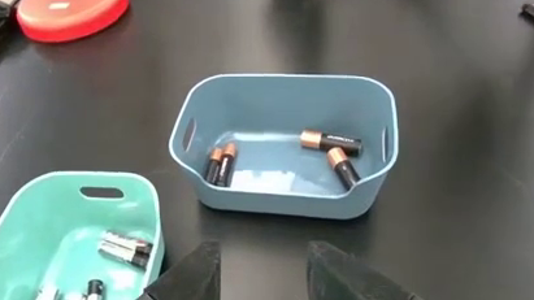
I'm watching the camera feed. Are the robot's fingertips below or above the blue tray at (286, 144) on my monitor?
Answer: The robot's fingertips appear below the blue tray at (286, 144) in the picture.
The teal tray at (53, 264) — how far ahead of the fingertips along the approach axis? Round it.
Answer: 18 cm from the fingertips.
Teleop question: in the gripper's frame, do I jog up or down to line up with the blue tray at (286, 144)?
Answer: In the gripper frame, the vertical direction toward the blue tray at (286, 144) is down.
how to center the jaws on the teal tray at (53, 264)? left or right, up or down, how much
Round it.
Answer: 14 cm to the left and 10 cm down, roughly.
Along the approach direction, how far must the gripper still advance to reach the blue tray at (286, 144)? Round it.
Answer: 26 cm.
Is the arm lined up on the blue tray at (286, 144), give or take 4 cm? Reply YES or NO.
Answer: NO
